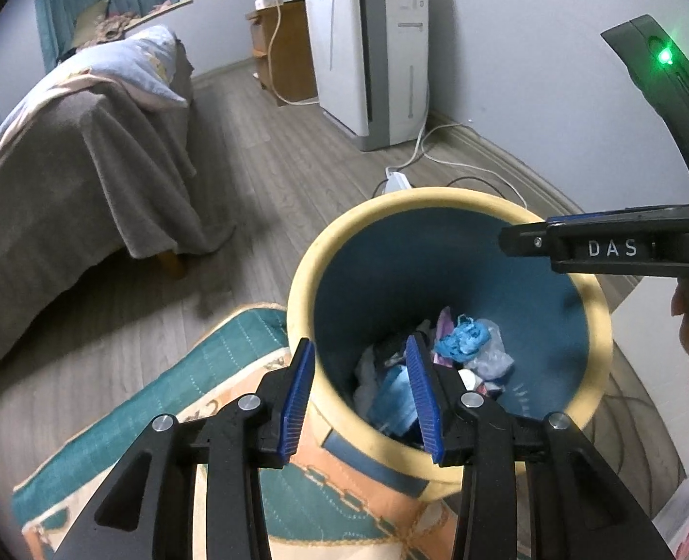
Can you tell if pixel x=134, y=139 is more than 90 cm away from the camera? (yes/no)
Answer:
No.
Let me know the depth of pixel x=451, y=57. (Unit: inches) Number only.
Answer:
25.1
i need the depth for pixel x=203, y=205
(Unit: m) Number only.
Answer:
0.763
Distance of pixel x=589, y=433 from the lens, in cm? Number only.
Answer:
31.1
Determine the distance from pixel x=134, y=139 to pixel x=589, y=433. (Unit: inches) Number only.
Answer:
35.4
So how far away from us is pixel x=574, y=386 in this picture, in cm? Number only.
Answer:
16.6
